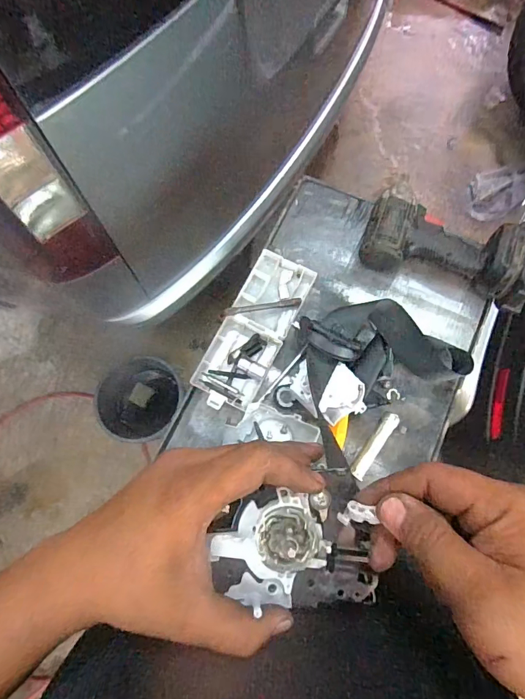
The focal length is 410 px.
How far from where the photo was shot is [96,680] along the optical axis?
0.29m

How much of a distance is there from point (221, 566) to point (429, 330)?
45.4 centimetres

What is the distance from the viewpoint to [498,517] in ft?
0.70

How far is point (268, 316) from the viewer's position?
0.59 m

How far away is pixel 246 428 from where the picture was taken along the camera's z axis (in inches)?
21.44

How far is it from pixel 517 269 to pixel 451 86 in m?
1.86

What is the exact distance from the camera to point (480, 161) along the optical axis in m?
1.71

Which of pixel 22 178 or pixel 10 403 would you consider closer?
pixel 22 178

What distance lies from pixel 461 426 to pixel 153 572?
1.09 m

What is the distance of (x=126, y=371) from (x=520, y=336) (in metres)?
1.15

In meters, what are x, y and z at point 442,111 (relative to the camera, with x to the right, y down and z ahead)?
(0.805, -1.064, 1.852)

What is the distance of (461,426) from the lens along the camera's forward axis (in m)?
1.12

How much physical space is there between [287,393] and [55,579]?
0.37 meters

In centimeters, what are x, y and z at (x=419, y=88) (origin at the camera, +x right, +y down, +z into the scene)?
(73.0, -121.4, 193.0)

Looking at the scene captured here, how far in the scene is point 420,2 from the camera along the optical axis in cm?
216.8

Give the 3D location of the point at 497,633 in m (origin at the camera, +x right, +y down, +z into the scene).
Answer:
(0.109, 0.131, 0.191)

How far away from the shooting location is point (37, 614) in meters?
0.23

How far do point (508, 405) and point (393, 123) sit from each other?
56.09 inches

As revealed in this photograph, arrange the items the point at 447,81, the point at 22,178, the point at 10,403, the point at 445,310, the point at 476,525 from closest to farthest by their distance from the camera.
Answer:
the point at 476,525, the point at 445,310, the point at 22,178, the point at 10,403, the point at 447,81

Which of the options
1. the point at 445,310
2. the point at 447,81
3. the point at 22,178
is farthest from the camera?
the point at 447,81

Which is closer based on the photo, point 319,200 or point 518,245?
point 518,245

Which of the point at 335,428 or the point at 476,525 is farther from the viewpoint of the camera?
the point at 335,428

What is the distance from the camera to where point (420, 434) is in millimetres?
538
